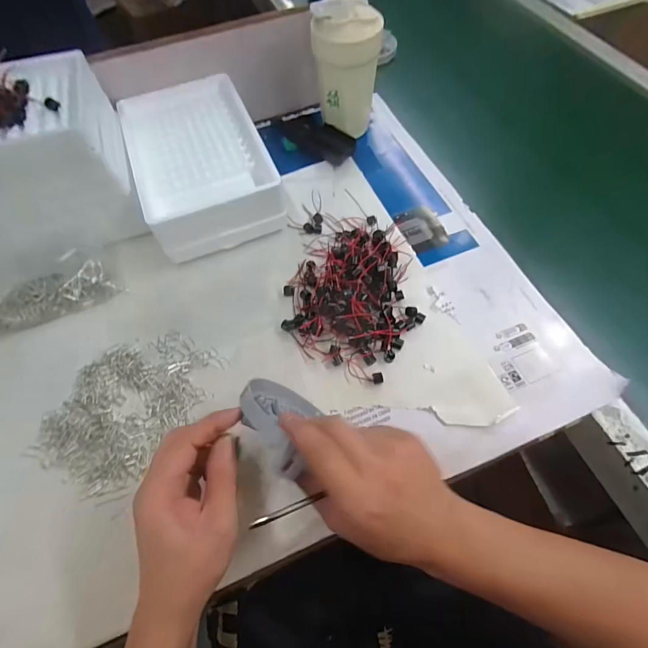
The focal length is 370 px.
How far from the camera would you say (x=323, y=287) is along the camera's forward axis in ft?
1.40

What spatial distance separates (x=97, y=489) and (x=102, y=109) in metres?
0.42

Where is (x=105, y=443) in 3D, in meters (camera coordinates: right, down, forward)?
(-0.218, 0.119, 0.374)

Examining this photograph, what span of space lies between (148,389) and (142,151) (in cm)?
29.8

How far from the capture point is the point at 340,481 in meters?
0.24

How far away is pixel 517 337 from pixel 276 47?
515 millimetres

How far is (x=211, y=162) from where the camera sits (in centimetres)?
46.7

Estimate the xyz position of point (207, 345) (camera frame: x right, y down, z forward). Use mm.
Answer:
(-132, 24, 427)

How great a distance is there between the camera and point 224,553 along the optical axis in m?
0.26

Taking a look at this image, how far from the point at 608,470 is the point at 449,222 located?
0.32 meters

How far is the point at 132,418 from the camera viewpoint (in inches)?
15.15

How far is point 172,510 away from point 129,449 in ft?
0.50

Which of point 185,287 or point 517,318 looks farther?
point 185,287

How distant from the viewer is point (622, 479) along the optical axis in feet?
1.18

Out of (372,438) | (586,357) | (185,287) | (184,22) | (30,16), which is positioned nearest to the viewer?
(372,438)

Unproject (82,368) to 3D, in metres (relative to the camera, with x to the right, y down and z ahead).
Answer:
(-0.265, 0.049, 0.411)

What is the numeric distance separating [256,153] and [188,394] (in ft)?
0.97

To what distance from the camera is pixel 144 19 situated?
5.418 ft

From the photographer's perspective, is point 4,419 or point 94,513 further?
point 4,419

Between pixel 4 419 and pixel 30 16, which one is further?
pixel 30 16

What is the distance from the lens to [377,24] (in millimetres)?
458

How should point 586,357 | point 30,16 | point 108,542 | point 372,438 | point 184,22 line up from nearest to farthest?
1. point 372,438
2. point 108,542
3. point 586,357
4. point 30,16
5. point 184,22

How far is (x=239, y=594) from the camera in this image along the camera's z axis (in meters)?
0.41
